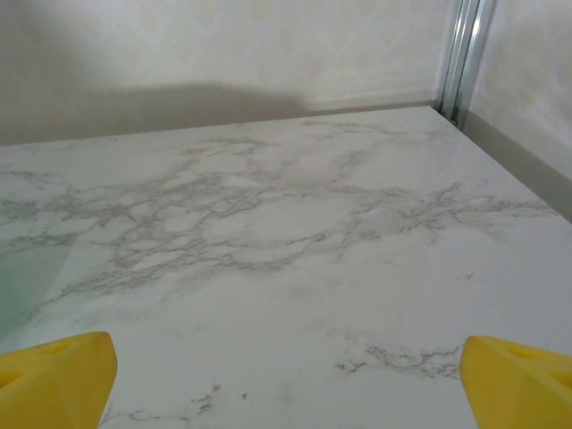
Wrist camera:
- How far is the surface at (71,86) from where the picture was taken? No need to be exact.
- ~17 inches
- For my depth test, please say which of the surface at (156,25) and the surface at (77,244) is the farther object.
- the surface at (156,25)
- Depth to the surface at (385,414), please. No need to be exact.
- ~7 inches
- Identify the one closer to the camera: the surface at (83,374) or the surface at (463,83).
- the surface at (83,374)
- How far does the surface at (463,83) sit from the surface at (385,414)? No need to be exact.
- ~17 inches
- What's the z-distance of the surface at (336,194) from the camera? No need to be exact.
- ~12 inches
